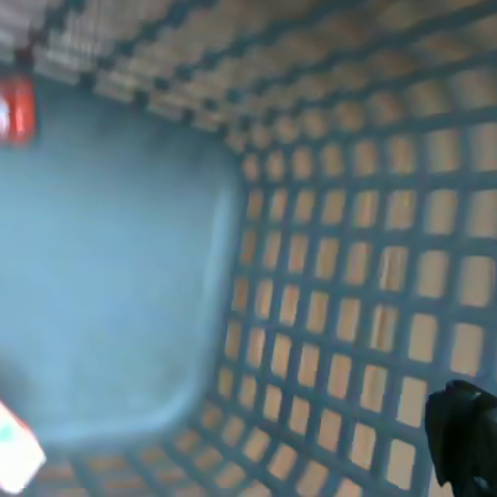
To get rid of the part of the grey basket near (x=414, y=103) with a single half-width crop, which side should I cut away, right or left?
right
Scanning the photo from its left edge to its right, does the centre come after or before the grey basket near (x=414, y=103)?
before
